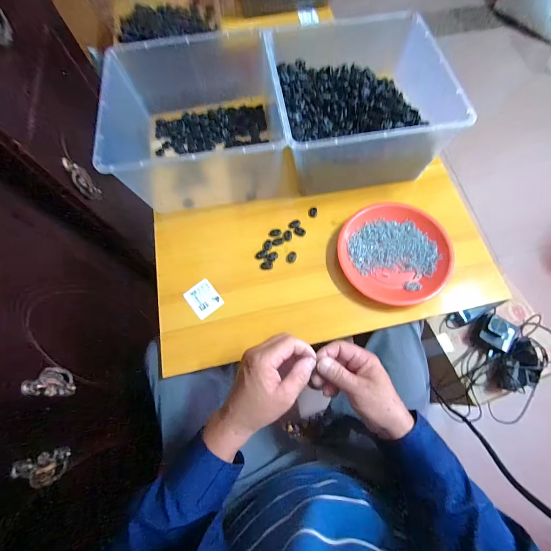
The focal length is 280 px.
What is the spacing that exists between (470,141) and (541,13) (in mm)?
684

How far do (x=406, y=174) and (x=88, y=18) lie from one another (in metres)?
1.32

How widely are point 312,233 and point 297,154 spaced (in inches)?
5.54

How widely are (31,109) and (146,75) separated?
0.27 m

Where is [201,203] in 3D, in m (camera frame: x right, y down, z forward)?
(-0.143, -0.140, 0.578)

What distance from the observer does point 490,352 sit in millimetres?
646

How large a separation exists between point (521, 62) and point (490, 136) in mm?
418

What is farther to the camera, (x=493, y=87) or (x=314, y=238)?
(x=493, y=87)

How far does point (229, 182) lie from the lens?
59.0 cm

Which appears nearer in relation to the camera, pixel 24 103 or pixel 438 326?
pixel 24 103

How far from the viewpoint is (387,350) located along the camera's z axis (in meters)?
0.47

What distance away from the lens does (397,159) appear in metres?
0.50

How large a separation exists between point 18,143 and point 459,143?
2.44 metres

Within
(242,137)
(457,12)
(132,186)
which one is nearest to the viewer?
(132,186)

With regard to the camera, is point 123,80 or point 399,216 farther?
point 123,80

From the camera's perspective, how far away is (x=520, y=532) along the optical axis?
0.905ft

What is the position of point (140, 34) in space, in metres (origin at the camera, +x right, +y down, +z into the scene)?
(-0.325, -0.588, 0.746)

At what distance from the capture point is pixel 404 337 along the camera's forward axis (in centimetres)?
46.3

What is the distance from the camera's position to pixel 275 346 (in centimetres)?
32.8

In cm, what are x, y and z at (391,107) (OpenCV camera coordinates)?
(23.9, -34.1, 57.7)

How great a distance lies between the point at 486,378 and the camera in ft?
2.09

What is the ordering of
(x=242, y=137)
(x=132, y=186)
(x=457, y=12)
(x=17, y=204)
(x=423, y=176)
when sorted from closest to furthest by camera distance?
1. (x=17, y=204)
2. (x=132, y=186)
3. (x=423, y=176)
4. (x=242, y=137)
5. (x=457, y=12)

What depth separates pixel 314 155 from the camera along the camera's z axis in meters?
0.45
